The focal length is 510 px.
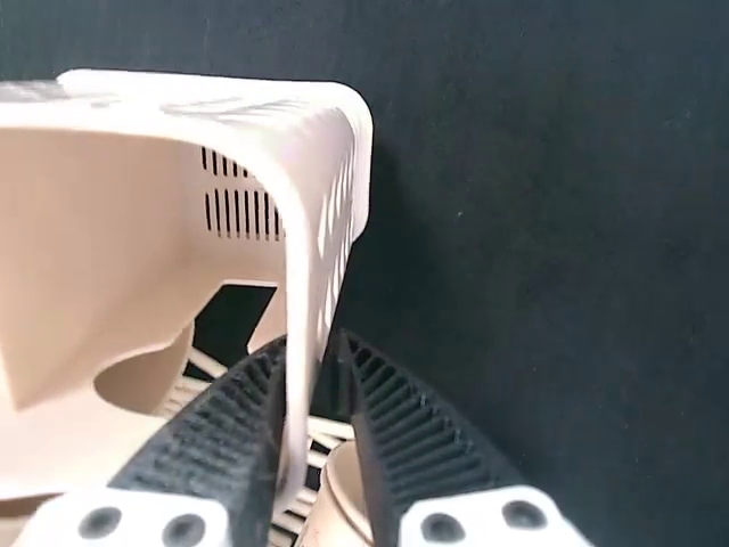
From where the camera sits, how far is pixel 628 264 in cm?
22.9

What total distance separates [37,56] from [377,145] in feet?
0.52

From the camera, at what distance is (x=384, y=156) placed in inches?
8.95

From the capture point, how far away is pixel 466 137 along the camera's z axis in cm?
22.6

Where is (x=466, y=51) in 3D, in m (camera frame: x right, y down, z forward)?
(0.039, -0.097, 0.224)

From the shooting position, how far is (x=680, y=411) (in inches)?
9.19

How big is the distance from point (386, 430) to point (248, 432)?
2.6 cm

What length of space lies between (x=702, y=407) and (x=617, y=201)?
0.332 ft

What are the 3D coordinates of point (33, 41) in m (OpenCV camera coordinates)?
(-0.153, -0.104, 0.228)

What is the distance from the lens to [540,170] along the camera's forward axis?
0.23m

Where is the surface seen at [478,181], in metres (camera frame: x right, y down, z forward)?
(0.046, -0.041, 0.228)

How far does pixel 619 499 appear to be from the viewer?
237 mm

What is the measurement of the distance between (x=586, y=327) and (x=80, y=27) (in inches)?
10.29

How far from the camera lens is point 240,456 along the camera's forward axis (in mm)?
89

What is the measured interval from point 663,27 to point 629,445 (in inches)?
7.27

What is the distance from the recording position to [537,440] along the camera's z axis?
0.23 m

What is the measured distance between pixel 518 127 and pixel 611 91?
42mm

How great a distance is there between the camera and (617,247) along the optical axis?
0.23 metres
